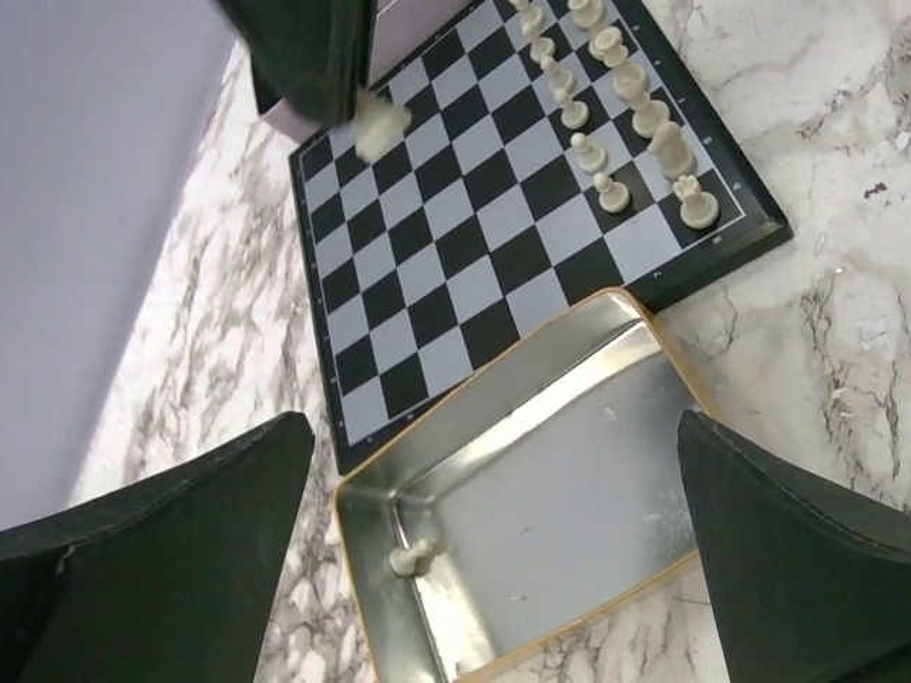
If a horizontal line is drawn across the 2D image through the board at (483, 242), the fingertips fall below it.
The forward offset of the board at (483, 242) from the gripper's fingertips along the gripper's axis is 20.0cm.
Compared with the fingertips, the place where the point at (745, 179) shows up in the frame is higher.
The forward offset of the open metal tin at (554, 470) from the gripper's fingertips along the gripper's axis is 7.2cm.
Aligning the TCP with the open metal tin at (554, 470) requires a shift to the right.
